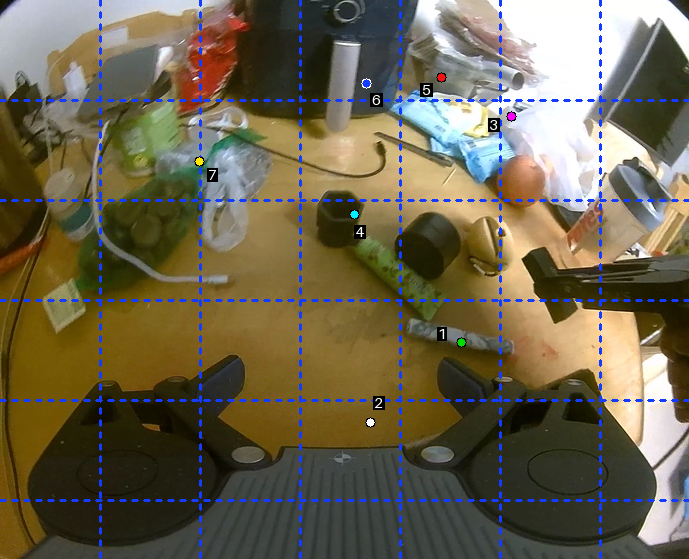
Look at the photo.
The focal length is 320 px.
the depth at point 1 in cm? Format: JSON {"result_cm": 26.8}
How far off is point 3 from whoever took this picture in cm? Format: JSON {"result_cm": 42.3}
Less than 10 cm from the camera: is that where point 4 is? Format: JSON {"result": false}
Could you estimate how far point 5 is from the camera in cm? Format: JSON {"result_cm": 43.2}
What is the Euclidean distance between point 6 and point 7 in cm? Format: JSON {"result_cm": 24.6}
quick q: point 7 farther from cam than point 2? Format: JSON {"result": true}
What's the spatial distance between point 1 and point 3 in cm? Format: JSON {"result_cm": 41.1}
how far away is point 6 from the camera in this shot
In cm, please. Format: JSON {"result_cm": 37.3}
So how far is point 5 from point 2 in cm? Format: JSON {"result_cm": 51.7}
